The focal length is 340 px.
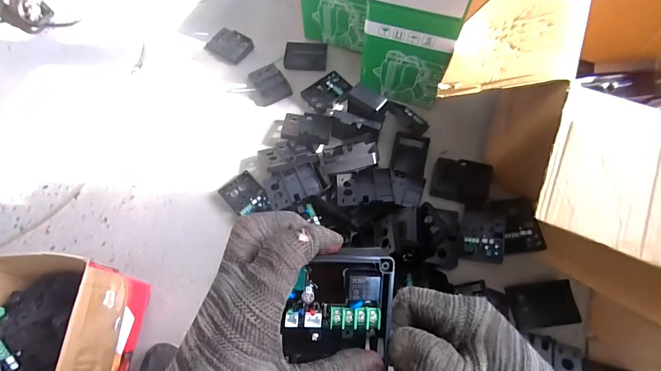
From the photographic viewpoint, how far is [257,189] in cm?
80.2

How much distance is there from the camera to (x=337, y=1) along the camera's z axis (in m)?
0.86

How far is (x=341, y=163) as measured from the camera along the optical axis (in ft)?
2.51

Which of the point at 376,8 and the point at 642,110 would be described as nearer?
the point at 642,110

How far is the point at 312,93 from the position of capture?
915mm

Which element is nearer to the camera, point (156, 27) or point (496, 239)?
point (496, 239)

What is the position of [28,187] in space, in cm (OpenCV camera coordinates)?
(-72.6, 0.5, 81.1)

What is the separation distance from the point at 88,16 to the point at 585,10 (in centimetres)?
129.3

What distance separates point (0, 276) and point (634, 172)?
1032 mm

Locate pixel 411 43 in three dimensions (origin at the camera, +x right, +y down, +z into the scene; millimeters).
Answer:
(181, -316, 748)

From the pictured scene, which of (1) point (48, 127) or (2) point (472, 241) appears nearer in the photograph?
(2) point (472, 241)

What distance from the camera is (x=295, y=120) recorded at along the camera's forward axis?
2.835ft

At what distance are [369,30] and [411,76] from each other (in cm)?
15.7

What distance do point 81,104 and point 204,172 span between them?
0.40m

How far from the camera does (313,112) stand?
900 mm

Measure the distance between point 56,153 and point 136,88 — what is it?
0.26 meters

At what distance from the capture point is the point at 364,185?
2.451 feet

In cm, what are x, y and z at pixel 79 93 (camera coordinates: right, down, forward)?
(-68.1, -25.1, 91.4)

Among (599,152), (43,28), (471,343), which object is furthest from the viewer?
(43,28)

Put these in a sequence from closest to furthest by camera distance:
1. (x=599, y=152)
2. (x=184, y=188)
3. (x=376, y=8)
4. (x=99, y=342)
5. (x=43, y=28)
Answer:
(x=599, y=152) → (x=99, y=342) → (x=376, y=8) → (x=184, y=188) → (x=43, y=28)

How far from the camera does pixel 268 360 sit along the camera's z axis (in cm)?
17.7

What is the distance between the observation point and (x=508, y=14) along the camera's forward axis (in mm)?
679

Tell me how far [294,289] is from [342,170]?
1.853 feet
